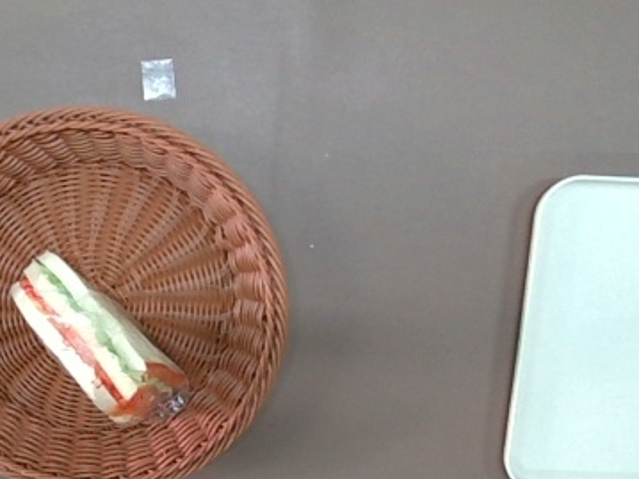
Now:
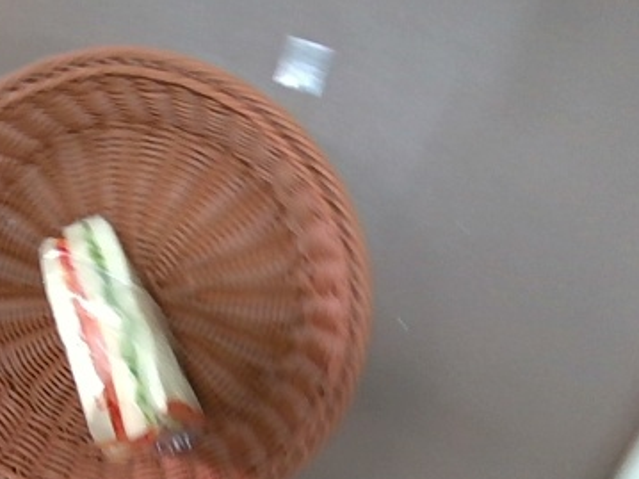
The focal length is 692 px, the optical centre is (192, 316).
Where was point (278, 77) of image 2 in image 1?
[142, 95]
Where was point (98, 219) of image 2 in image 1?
[47, 254]
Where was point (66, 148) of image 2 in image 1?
[2, 210]
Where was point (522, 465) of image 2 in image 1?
[448, 320]
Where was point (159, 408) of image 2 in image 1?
[141, 370]
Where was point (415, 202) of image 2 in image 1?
[283, 149]
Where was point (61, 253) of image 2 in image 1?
[27, 290]
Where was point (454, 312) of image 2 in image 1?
[347, 221]
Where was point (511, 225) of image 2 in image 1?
[362, 139]
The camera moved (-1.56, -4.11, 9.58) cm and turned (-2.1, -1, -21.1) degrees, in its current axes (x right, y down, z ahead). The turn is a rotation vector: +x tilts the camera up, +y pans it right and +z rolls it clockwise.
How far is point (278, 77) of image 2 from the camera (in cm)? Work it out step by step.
Same point in image 1: (142, 95)
Lens distortion: small
With the camera's turn undone = (142, 95) rotated by (2.1, 1, 21.1) degrees = (242, 66)
Disparity in x = 242 - 278 = -36 px
Pixels from centre = 242 - 192 = 50 px
Depth = (focal length · move right - pixels from centre · move ahead) / disparity = (692 · (-1.56) - 50 · 9.58) / (-36) = (-1079.52 - 479) / (-36) = -1558.52 / (-36) = 43.3 cm
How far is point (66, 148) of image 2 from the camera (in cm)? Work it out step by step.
Same point in image 1: (2, 210)
Lens distortion: small
With the camera's turn undone = (2, 210) rotated by (2.1, 1, 21.1) degrees = (69, 125)
Disparity in y = 125 - 148 = -23 px
Pixels from centre = 125 - 316 = -191 px
Depth = (focal length · move down - pixels from centre · move ahead) / disparity = (692 · (-4.11) - (-191) · 9.58) / (-23) = (-2844.12 - (-1829.78)) / (-23) = -1014.34 / (-23) = 44.1 cm
